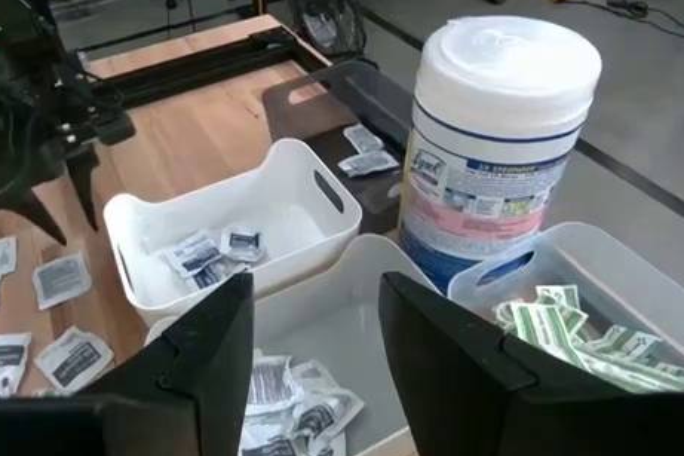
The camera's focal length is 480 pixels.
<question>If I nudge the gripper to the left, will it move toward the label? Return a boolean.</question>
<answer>False</answer>
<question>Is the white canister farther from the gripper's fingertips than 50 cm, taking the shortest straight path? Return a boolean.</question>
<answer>False</answer>
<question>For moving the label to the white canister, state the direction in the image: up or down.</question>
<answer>Up</answer>
